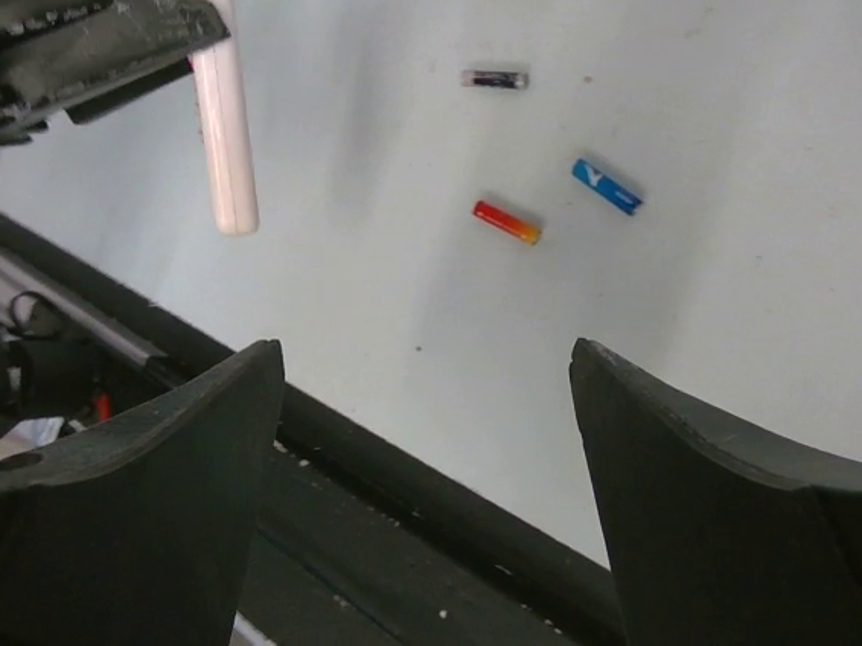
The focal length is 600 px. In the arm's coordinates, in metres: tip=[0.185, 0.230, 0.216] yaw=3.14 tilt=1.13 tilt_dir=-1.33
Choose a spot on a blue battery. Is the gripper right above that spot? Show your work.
Blue battery: at (611, 189)
Going straight down, the gripper lands at: (600, 372)
Error right in the image ≈ 0.015 m
Error up in the image ≈ 0.097 m
Image right, in the arm's axes = (cos(yaw), sin(yaw)) = (cos(3.14), sin(3.14)) = (-1.000, 0.002)
Image up, in the arm's axes = (-sin(yaw), cos(yaw)) = (-0.002, -1.000)
Move = error right × image right + error up × image up = 0.015 × (-1.000, 0.002) + 0.097 × (-0.002, -1.000) = (-0.015, -0.097) m
Goal = tip + move = (0.185, 0.230) + (-0.015, -0.097) = (0.170, 0.133) m
Length of the move = √((-0.015)² + (-0.097)²) = 0.098 m
Lined up (within 0.02 m)? 0.098 ≥ 0.02, so no
